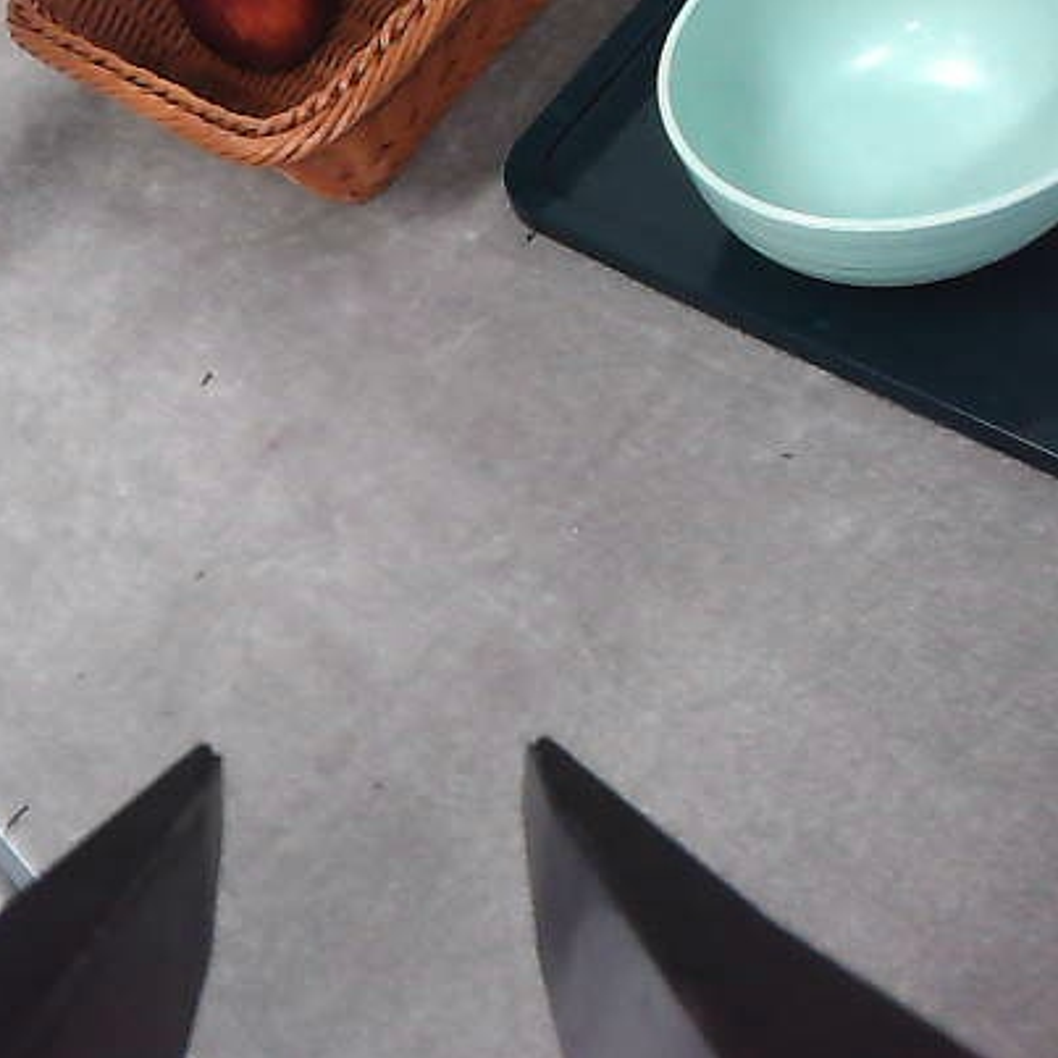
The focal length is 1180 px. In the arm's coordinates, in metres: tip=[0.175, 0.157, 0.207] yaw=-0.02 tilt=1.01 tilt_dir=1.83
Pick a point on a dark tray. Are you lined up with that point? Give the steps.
Dark tray: pixel (1048, 355)
Going straight down, the gripper lands at: (691, 1050)
Error right in the picture ~ 0.115 m
Error up in the picture ~ 0.158 m
Picture right, in the arm's axes = (cos(yaw), sin(yaw)) = (cos(-0.02), sin(-0.02)) = (1.000, -0.020)
Picture up, in the arm's axes = (-sin(yaw), cos(yaw)) = (0.020, 1.000)
Move = error right * picture right + error up * picture up = 0.115 * (1.000, -0.020) + 0.158 * (0.020, 1.000) = (0.118, 0.156) m
Goal = tip + move = (0.175, 0.157) + (0.118, 0.156) = (0.293, 0.313) m
Distance to move = sqrt(0.118**2 + 0.156**2) = 0.196 m
Lined up (within 0.02 m)? 0.196 >= 0.02, so no
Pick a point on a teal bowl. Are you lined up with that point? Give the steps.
Teal bowl: pixel (909, 74)
Going straight down, the gripper lands at: (691, 1050)
Error right in the picture ~ 0.104 m
Error up in the picture ~ 0.258 m
Picture right, in the arm's axes = (cos(yaw), sin(yaw)) = (cos(-0.02), sin(-0.02)) = (1.000, -0.020)
Picture up, in the arm's axes = (-sin(yaw), cos(yaw)) = (0.020, 1.000)
Move = error right * picture right + error up * picture up = 0.104 * (1.000, -0.020) + 0.258 * (0.020, 1.000) = (0.109, 0.256) m
Goal = tip + move = (0.175, 0.157) + (0.109, 0.256) = (0.284, 0.413) m
Distance to move = sqrt(0.109**2 + 0.256**2) = 0.278 m
Lined up (within 0.02 m)? 0.278 >= 0.02, so no
